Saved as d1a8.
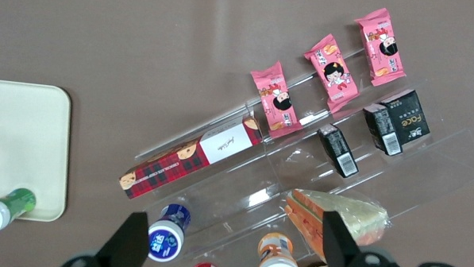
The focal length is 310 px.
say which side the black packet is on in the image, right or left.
right

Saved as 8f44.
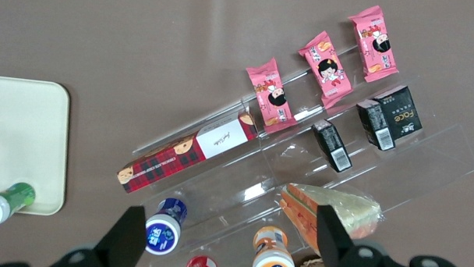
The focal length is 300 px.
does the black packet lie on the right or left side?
right

